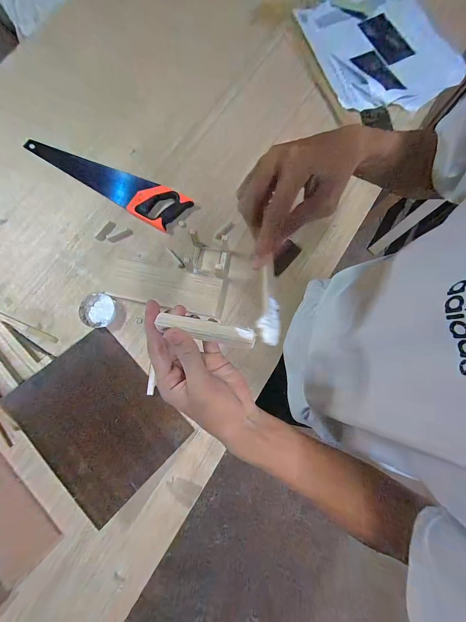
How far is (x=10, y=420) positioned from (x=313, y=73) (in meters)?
1.248

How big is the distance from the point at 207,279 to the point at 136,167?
49.5cm

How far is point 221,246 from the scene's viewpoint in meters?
0.608

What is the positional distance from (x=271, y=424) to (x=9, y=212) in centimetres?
87.5

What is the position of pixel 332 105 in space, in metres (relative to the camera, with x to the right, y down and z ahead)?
(0.302, -0.625, 0.699)

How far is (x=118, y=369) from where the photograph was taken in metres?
0.559

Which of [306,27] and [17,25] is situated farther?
[17,25]

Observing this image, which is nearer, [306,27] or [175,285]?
[175,285]

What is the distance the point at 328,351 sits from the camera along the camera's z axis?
349 millimetres

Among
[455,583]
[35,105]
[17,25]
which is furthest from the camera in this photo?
[17,25]

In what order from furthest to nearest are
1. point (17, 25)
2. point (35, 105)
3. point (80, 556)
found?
point (17, 25), point (35, 105), point (80, 556)

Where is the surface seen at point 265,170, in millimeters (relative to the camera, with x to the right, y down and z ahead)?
(30, -127, 207)

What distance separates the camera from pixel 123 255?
0.611 meters

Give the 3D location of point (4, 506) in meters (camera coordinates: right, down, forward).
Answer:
(-0.558, 0.477, 0.561)

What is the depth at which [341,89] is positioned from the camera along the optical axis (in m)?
0.705

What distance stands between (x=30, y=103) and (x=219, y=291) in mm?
733

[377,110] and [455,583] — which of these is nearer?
[455,583]

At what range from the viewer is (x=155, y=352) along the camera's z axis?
221 mm

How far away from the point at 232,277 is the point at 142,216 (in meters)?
0.293

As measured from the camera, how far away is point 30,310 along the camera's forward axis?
1.920 feet

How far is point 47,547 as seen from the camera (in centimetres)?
54.2

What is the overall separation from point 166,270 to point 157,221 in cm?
13.5

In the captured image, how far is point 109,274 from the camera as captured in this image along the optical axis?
1.968ft
